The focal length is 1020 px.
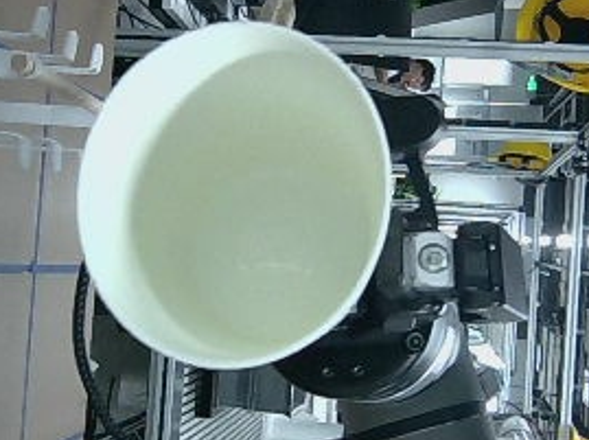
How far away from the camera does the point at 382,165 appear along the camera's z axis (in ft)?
1.021

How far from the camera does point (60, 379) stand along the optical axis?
4.395 ft

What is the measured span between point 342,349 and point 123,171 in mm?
127

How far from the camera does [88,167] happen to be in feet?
0.971

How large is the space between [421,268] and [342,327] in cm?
3.8

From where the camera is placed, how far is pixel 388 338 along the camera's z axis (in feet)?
1.294

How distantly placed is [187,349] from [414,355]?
0.146 metres

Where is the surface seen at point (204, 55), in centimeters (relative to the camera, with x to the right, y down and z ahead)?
(-2.7, -4.9, 30.2)

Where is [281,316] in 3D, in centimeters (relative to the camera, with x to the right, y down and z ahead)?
(-0.4, 3.0, 31.5)

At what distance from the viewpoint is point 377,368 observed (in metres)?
0.402

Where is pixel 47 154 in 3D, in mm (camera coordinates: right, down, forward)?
(-307, -81, 1254)

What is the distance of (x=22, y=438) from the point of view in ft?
4.046

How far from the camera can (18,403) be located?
1211mm

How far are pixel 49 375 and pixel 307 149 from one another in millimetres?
1057

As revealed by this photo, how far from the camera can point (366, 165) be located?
0.315m

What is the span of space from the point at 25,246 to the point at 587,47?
51.21 inches

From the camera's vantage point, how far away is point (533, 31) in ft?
7.272

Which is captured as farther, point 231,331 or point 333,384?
point 333,384
